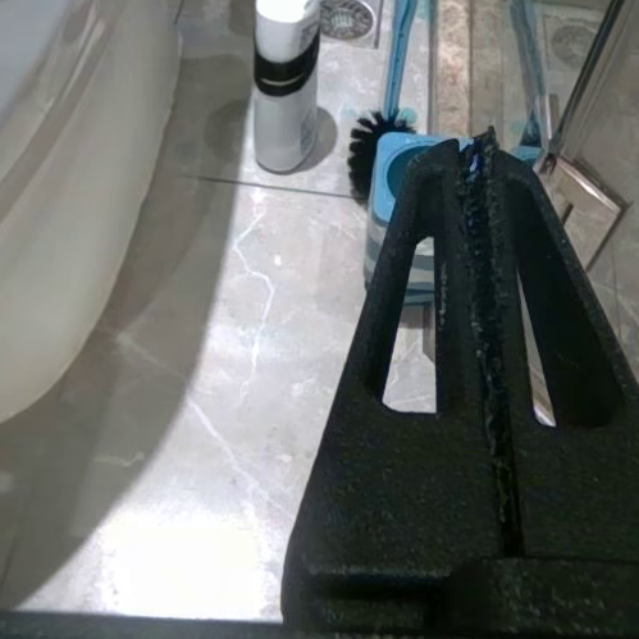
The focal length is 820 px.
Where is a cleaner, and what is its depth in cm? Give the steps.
Position in the image: (286, 63)
Endpoints: (253, 54), (317, 57)
Size in the image = √((317 − 253)² + (57 − 54)²) = 64 px
True size ≈ 6.3 cm
Distance = focal length × true size ÷ size in the image = 820 × 6.3 ÷ 64 = 80.7 cm
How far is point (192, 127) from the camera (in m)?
0.93
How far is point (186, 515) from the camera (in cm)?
70.2
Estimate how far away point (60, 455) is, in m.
0.72
